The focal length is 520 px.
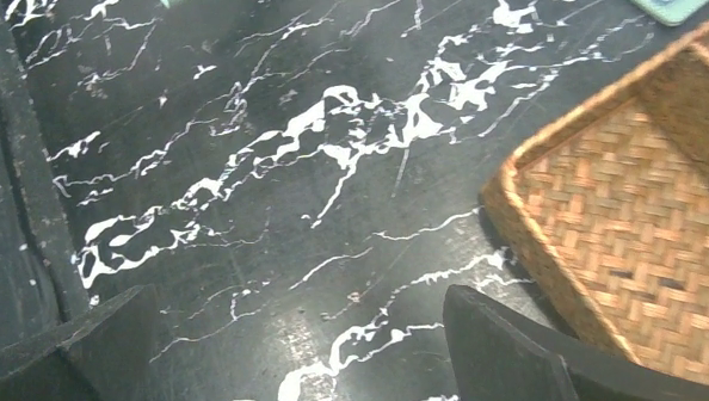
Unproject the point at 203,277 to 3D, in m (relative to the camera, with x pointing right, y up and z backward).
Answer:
(-0.095, -0.048, -0.314)

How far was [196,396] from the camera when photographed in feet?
0.98

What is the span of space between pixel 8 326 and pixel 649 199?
40.4 cm

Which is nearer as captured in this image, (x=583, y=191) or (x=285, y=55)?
(x=583, y=191)

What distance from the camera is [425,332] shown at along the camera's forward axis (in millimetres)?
287

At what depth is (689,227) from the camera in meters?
0.28

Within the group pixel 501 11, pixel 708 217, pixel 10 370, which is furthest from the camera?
pixel 501 11

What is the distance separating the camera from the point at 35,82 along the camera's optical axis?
14.56 inches

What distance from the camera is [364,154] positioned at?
0.32m

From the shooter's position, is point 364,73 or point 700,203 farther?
point 364,73

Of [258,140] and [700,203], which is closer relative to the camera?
[700,203]

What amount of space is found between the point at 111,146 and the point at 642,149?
0.33 meters

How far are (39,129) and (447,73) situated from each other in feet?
0.94

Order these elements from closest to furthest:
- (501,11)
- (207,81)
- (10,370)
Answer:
(10,370)
(501,11)
(207,81)

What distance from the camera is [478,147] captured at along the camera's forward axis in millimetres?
306

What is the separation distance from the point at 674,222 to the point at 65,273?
367mm

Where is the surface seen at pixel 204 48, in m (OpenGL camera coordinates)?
(-0.103, 0.104, -0.352)

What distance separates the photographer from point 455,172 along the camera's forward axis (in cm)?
30.5

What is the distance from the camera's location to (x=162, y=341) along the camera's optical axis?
309mm

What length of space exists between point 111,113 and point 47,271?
11.9 cm

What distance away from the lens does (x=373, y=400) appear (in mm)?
283

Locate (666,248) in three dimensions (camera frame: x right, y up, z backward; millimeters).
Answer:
(159, -25, -277)

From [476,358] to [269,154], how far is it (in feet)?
0.76
